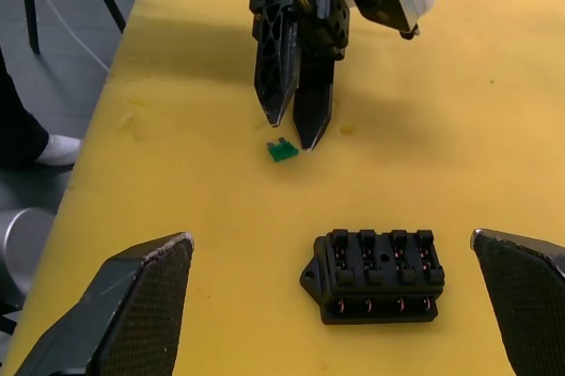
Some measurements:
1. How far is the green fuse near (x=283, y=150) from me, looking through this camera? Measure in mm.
291 millimetres
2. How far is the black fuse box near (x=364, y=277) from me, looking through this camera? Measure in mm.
218 millimetres
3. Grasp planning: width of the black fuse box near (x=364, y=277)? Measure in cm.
5.0 centimetres
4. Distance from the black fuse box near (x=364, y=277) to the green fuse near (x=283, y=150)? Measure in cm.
11.5 centimetres
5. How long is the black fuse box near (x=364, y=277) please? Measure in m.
0.077 metres
